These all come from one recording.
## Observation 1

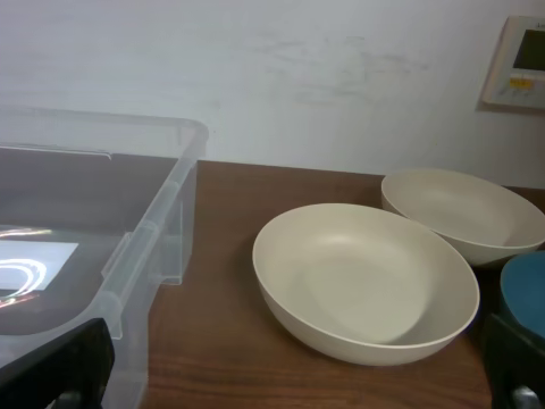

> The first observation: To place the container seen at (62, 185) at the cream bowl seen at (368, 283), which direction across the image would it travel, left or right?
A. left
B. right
B.
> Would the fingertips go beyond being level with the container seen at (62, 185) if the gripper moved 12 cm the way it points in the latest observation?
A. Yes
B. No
B.
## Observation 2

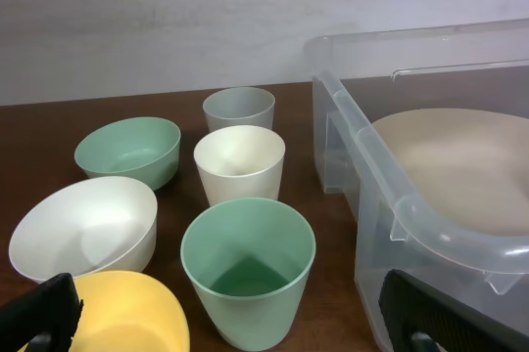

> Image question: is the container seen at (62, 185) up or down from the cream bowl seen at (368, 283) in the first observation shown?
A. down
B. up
B.
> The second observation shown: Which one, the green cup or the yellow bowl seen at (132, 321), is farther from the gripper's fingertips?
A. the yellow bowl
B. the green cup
A.
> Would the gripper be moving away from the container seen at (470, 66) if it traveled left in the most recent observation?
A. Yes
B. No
A.
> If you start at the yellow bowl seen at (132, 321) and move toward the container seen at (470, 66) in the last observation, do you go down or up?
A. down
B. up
B.
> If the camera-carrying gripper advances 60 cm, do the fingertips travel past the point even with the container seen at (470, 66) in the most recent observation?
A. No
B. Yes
B.
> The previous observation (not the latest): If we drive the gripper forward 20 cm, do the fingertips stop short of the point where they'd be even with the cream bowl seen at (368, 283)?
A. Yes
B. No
A.
